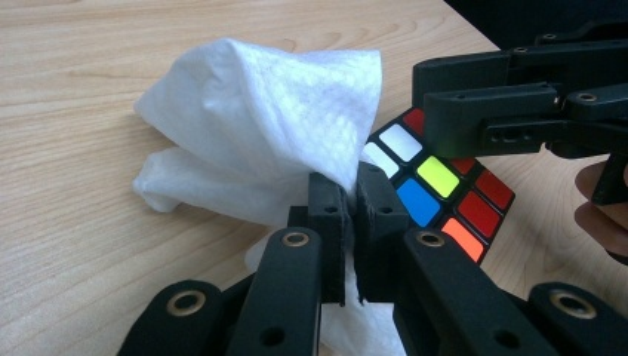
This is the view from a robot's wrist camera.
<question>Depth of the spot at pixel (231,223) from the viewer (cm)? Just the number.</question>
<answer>14.1</answer>
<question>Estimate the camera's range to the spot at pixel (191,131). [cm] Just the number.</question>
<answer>10.1</answer>
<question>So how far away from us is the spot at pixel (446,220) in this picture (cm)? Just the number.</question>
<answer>10.5</answer>
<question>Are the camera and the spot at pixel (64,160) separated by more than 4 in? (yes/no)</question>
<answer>yes</answer>
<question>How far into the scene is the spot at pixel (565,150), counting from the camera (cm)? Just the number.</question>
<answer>11.3</answer>
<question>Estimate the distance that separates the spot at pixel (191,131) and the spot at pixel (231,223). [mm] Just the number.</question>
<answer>53</answer>
